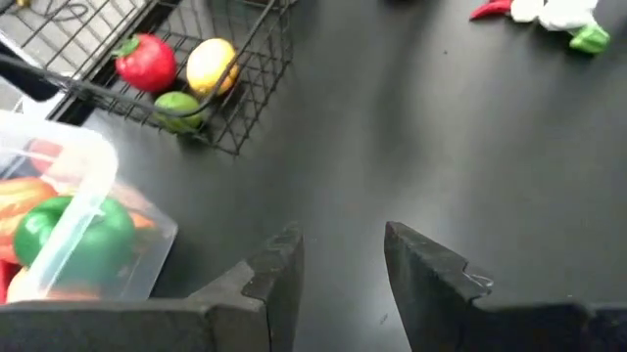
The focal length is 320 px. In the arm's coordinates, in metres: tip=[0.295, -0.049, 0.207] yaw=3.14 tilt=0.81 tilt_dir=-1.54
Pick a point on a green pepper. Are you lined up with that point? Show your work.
Green pepper: pixel (101, 255)
Spot straight below the gripper: (337, 298)
Offset right in the picture ≈ -0.184 m
Offset up in the picture ≈ 0.024 m
Picture right, in the arm's axes = (cos(yaw), sin(yaw)) = (cos(3.14), sin(3.14)) = (-1.000, 0.002)
Picture up, in the arm's axes = (-sin(yaw), cos(yaw)) = (-0.002, -1.000)
Move = offset right * picture right + offset up * picture up = -0.184 * (-1.000, 0.002) + 0.024 * (-0.002, -1.000) = (0.184, -0.024) m
New position = tip + move = (0.295, -0.049) + (0.184, -0.024) = (0.479, -0.073) m
Distance to move = sqrt(0.184^2 + (-0.024)^2) = 0.186 m
Lined up (within 0.02 m)? 0.186 >= 0.02, so no
